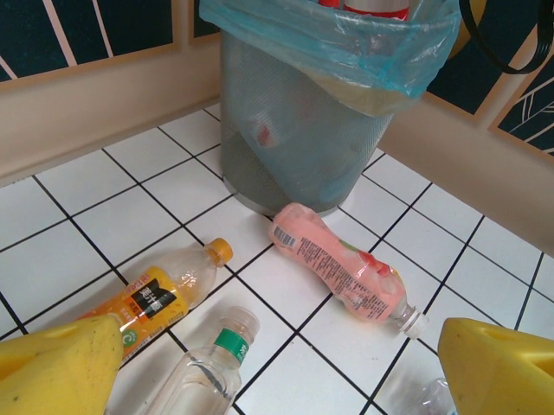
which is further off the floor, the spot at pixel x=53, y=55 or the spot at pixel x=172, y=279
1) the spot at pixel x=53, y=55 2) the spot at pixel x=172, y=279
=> 1
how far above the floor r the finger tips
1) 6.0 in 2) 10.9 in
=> 2
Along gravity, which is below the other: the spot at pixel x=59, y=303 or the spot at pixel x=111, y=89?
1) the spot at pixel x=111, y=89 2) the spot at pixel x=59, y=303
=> 2
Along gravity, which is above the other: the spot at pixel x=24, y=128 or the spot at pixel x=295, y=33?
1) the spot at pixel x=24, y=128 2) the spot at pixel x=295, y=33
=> 2
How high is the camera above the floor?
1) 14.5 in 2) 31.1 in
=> 1
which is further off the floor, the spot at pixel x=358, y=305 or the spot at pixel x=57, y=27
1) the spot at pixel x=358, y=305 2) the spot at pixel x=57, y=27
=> 2
